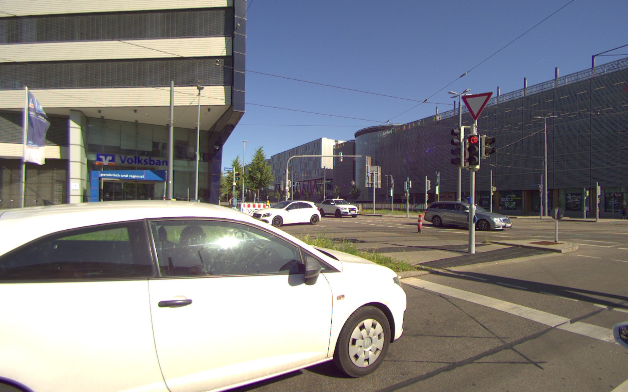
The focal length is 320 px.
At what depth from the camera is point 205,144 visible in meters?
33.9

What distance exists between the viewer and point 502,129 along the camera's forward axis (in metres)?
65.3

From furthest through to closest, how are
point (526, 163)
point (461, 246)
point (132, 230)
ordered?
point (526, 163)
point (461, 246)
point (132, 230)

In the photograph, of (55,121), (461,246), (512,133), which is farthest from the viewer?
(512,133)

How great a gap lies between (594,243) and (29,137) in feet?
87.4

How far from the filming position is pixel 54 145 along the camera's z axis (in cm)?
2808

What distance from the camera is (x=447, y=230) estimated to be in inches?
586

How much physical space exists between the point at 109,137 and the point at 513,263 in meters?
33.4

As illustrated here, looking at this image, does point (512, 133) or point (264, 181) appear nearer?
point (264, 181)

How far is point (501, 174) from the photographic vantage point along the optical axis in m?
65.2

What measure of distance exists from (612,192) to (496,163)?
64.3 ft

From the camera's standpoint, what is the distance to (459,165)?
9140 mm

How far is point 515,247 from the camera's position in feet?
31.6

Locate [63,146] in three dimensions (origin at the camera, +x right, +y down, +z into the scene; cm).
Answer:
(-2216, -439, 2827)

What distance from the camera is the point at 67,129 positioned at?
26.5m

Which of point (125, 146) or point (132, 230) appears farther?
point (125, 146)

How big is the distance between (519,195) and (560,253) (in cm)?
6290

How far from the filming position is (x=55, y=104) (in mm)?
25943

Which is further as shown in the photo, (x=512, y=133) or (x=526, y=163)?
(x=512, y=133)

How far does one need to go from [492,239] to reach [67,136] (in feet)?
103

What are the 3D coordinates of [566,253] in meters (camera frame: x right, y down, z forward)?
(6.84, 1.45, 8.80)

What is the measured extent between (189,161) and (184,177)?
187 inches

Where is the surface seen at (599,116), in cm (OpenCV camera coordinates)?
(4508, -1262, 5125)
